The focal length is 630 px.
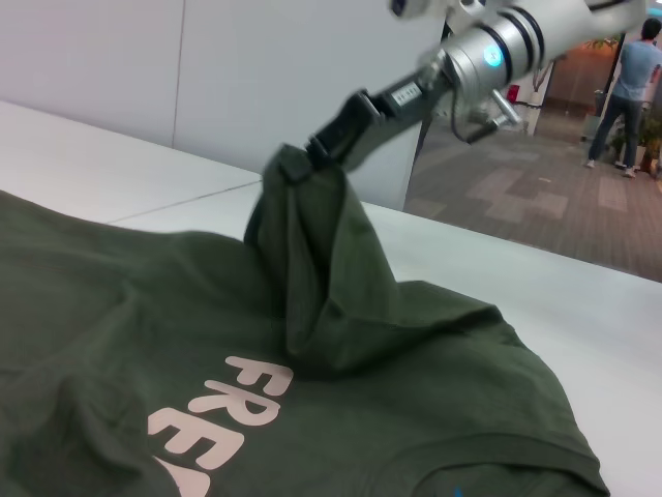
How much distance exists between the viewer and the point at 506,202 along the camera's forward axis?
4.252 metres

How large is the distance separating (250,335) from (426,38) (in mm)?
559

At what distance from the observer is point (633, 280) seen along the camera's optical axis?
2.449 ft

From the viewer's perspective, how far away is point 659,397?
476 mm

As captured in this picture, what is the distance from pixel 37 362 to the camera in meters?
0.381

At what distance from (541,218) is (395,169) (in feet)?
10.690

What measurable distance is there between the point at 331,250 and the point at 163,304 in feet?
0.425

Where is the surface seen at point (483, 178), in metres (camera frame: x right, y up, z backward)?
(1.234, 0.572, -4.898)

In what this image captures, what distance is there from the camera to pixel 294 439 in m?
0.351

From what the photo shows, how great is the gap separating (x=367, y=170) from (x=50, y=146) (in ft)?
1.474

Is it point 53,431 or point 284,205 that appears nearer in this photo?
point 53,431

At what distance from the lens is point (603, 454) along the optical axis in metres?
0.393

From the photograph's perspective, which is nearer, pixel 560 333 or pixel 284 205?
pixel 284 205

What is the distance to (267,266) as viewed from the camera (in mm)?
471

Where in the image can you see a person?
(626, 92)

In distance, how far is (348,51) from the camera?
88.5cm

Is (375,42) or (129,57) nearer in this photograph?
(375,42)

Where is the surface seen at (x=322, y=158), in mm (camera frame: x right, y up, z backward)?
(-1, 64, -430)
